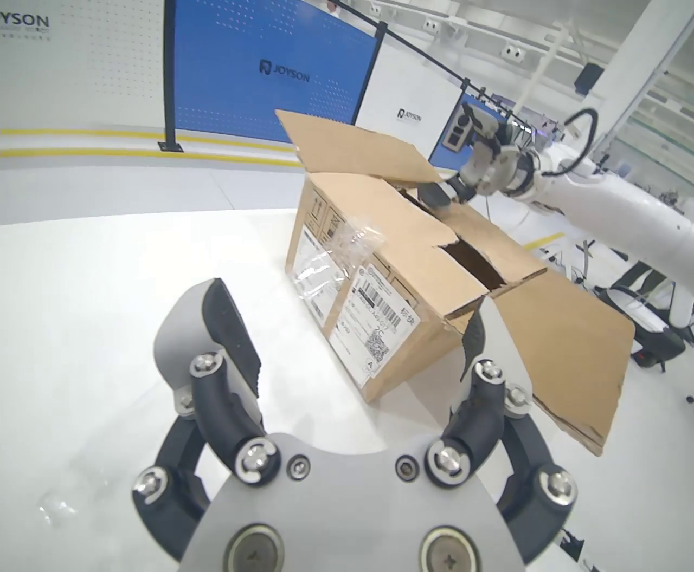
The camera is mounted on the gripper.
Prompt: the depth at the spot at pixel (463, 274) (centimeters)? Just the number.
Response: 25.6

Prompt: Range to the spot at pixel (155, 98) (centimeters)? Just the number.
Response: 152.1

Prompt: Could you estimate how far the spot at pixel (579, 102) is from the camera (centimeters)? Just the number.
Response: 444.6

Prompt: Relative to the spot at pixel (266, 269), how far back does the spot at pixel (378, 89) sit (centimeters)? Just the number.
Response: 190.2

